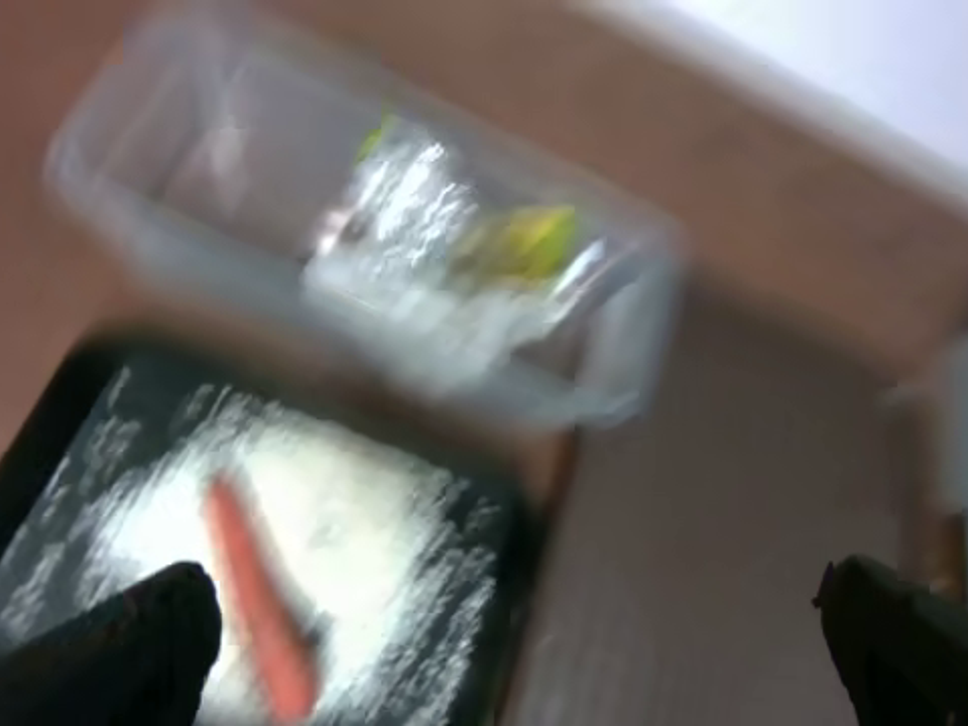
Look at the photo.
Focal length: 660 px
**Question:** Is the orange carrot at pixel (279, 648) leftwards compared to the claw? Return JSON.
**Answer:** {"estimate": true}

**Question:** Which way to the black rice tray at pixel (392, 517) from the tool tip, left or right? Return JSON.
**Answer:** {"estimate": "left"}

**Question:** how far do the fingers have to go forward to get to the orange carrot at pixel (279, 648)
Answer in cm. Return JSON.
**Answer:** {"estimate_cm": 16.3}

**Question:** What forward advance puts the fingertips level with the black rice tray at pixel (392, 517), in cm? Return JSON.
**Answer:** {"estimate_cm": 23.9}

